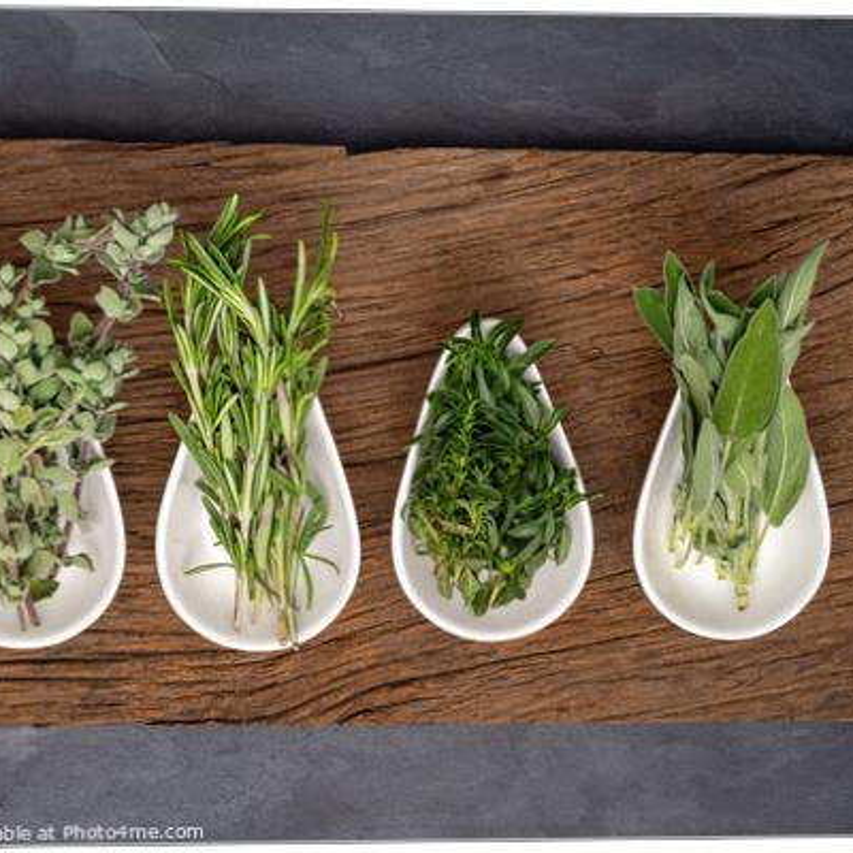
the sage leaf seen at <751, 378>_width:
1.6 centimetres
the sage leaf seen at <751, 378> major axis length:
4.1 centimetres
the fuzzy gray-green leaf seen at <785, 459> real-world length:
4.1 centimetres
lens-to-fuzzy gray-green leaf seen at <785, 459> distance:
57.3 centimetres
